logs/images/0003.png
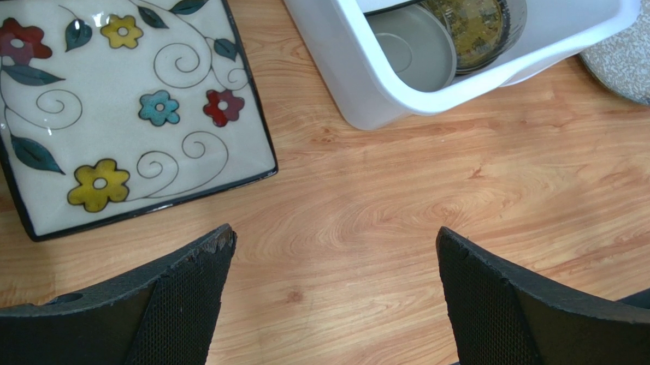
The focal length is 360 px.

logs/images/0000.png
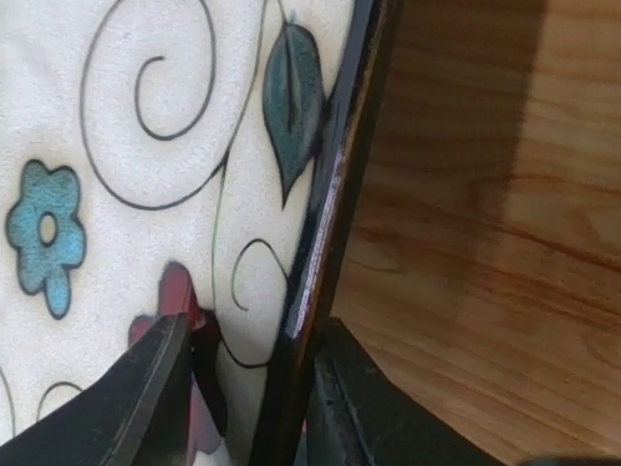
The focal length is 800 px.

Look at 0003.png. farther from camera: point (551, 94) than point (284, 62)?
Yep
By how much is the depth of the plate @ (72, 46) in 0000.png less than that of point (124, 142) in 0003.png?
13.8 centimeters
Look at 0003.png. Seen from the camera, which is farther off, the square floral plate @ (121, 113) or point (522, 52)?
Point (522, 52)
